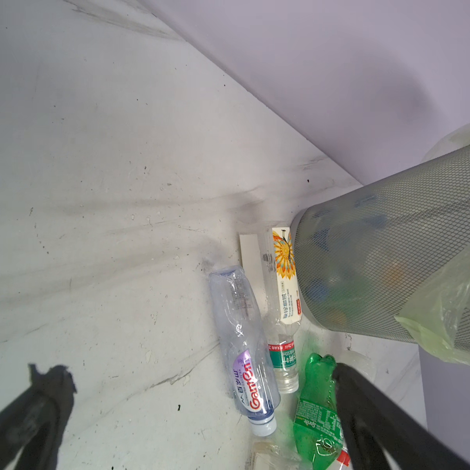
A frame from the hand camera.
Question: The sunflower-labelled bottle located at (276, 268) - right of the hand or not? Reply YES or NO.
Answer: YES

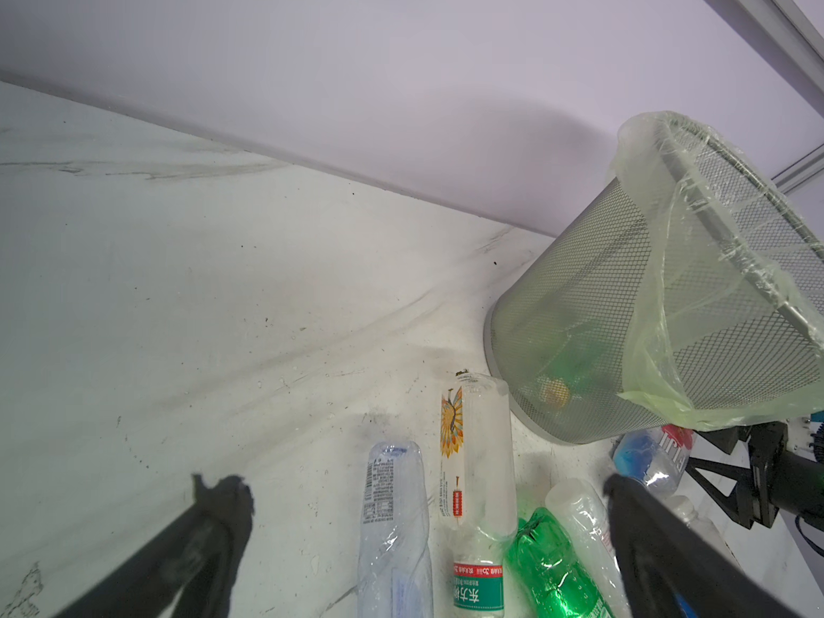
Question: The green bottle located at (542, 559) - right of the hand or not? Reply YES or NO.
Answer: YES

